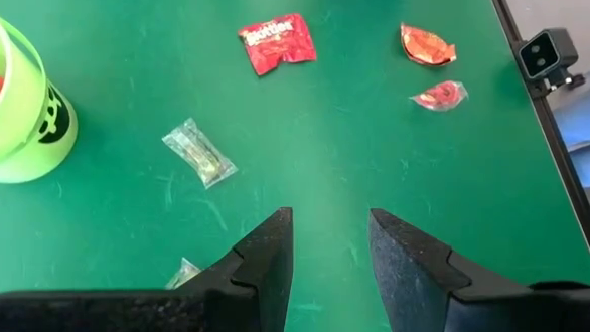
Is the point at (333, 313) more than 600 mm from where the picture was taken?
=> nope
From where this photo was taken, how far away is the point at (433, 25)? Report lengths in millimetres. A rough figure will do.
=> About 417 mm.
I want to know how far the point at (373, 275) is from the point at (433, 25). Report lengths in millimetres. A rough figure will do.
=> Around 322 mm.
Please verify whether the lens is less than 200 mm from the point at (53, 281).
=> nope
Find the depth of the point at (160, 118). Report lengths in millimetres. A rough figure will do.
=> 364 mm, roughly.
